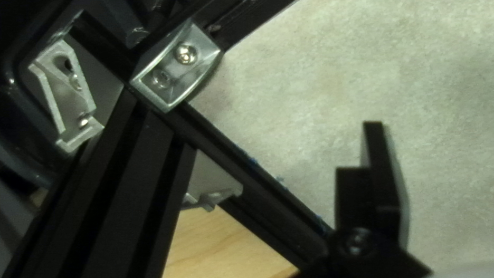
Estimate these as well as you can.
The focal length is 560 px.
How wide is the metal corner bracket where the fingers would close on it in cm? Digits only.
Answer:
2.1
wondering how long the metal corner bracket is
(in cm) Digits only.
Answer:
3.5
